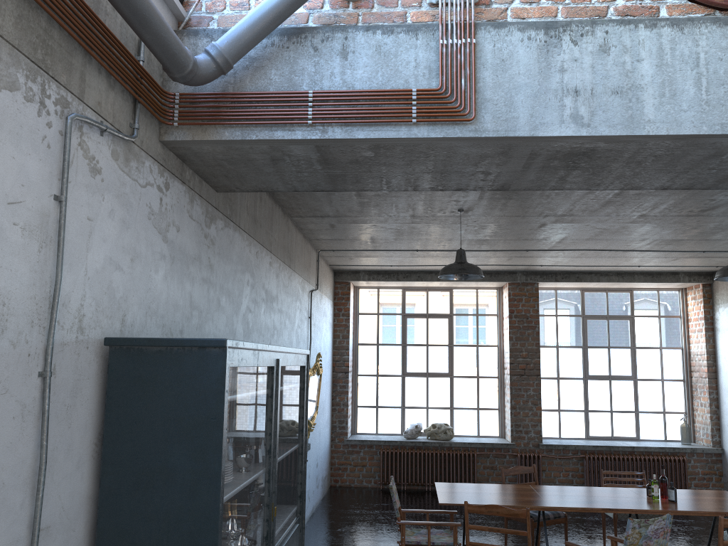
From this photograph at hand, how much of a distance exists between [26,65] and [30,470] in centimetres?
151

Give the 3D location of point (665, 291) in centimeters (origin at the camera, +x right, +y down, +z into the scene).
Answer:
(580, 36, 1214)

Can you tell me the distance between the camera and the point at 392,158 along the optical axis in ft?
12.5

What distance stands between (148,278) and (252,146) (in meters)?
0.95

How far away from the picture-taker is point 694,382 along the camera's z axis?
11.6 metres

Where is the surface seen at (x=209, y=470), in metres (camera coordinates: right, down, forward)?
(-0.68, 0.86, 2.76)

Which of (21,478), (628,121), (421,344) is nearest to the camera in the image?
(21,478)

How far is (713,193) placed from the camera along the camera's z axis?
620cm

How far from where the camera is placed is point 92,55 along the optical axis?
8.98 feet

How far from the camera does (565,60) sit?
3455 millimetres

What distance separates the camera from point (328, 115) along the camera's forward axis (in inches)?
137

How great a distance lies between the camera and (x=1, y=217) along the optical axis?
2.19 m

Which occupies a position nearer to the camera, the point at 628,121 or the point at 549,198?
the point at 628,121

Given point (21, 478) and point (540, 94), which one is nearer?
point (21, 478)

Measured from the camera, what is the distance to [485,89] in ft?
11.4

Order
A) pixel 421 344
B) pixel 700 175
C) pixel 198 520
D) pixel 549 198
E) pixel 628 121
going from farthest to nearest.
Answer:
pixel 421 344
pixel 549 198
pixel 700 175
pixel 628 121
pixel 198 520

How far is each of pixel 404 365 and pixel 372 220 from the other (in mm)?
5368

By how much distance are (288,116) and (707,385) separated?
1041 centimetres

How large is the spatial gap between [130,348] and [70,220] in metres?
0.63

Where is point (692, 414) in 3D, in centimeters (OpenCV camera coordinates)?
(610, 262, 1169)

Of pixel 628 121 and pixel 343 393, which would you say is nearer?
pixel 628 121

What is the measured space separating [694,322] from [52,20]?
39.0 feet

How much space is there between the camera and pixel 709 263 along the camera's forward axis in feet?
33.9
